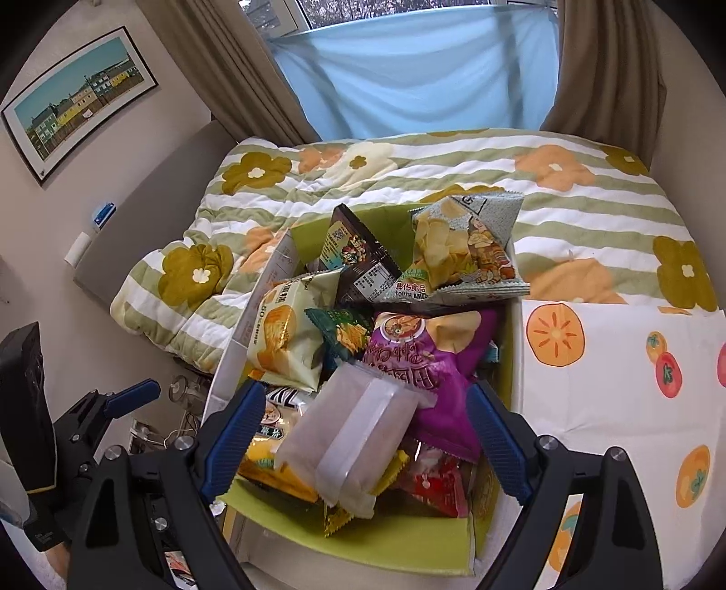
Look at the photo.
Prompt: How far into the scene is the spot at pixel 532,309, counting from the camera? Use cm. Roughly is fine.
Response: 28 cm

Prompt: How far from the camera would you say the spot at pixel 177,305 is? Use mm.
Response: 669 mm

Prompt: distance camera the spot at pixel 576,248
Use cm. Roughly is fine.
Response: 47 cm

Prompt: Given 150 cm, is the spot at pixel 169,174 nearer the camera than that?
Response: yes

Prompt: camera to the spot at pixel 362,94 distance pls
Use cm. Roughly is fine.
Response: 100 cm

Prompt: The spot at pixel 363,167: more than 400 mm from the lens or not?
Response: yes

